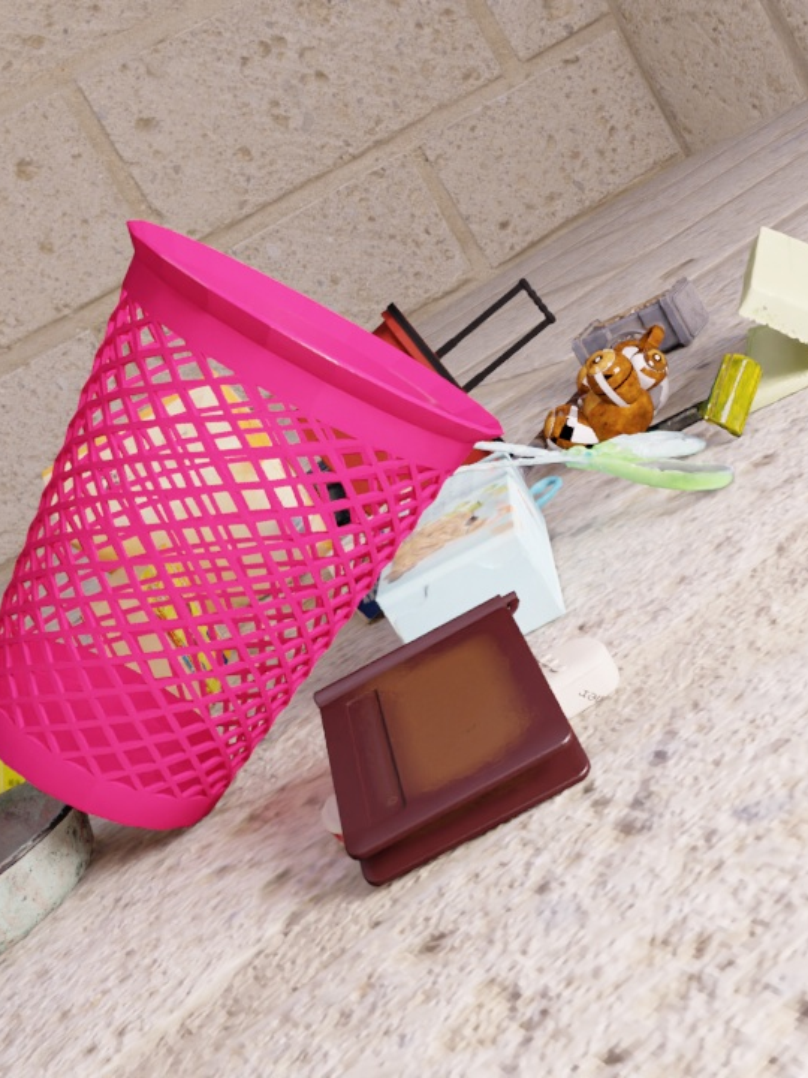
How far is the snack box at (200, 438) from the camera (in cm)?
100.3
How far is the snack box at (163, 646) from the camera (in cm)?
88.5
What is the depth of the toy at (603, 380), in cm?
88.8
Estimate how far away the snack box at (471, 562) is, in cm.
70.5
